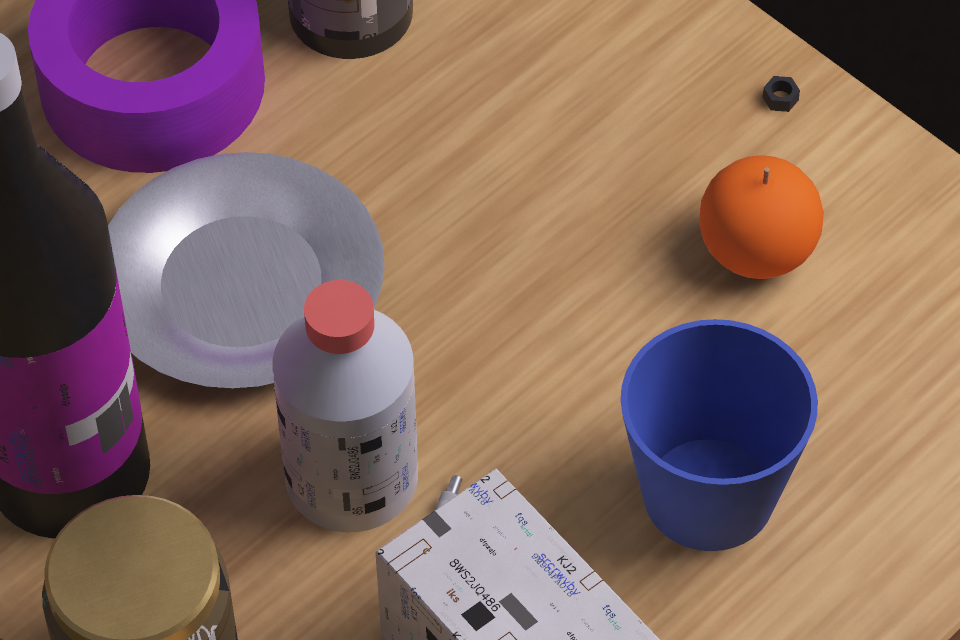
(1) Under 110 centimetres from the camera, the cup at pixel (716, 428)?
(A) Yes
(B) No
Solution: B
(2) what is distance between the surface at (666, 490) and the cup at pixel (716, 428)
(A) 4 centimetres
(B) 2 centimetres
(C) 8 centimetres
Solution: C
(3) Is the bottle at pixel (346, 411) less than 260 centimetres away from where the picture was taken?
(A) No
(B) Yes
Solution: B
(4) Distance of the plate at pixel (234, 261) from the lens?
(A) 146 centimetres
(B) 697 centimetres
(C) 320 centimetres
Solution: A
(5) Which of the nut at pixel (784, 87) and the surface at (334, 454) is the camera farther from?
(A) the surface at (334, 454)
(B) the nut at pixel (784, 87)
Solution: B
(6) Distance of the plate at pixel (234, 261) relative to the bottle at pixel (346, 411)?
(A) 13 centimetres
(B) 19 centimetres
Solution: B
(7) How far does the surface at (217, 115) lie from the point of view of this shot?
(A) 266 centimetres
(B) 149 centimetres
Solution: B
